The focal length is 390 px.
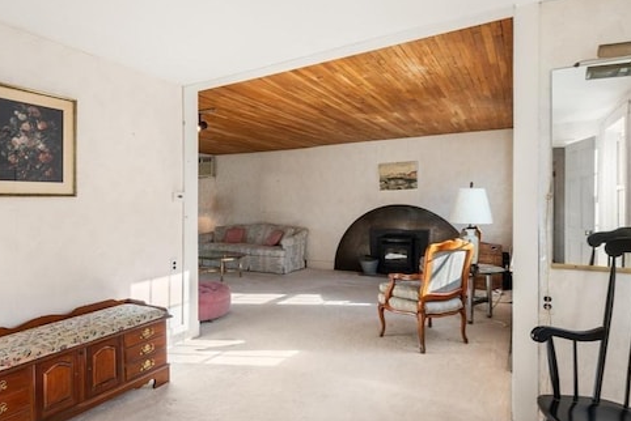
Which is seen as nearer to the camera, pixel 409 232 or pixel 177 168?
pixel 177 168

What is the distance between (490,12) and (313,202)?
5738mm

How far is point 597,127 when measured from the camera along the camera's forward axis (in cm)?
208

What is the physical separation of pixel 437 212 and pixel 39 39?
5856 millimetres

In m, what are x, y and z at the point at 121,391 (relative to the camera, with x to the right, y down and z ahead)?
(-1.23, 1.14, 2.42)

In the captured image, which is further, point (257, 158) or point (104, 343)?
point (257, 158)

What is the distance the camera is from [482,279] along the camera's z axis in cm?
589

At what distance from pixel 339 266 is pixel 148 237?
187 inches

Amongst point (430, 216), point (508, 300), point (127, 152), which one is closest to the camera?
point (127, 152)

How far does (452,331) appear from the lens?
387 cm

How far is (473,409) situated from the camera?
238 centimetres

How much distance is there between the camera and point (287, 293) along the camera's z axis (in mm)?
5495

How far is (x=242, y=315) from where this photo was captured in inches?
172

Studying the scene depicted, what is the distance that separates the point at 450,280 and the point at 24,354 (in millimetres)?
3078

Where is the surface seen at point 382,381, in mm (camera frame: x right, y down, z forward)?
(470, 1203, 2768)

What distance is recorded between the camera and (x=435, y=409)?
2382 mm

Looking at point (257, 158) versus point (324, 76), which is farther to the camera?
point (257, 158)

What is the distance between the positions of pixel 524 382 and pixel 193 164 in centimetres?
307

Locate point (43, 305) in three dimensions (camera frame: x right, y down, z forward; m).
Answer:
(-1.77, 0.62, 2.48)

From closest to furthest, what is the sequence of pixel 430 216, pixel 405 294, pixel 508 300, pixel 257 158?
pixel 405 294 < pixel 508 300 < pixel 430 216 < pixel 257 158

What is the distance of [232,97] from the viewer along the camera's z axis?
415 cm

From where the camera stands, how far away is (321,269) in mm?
7545

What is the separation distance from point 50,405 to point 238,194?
6745mm
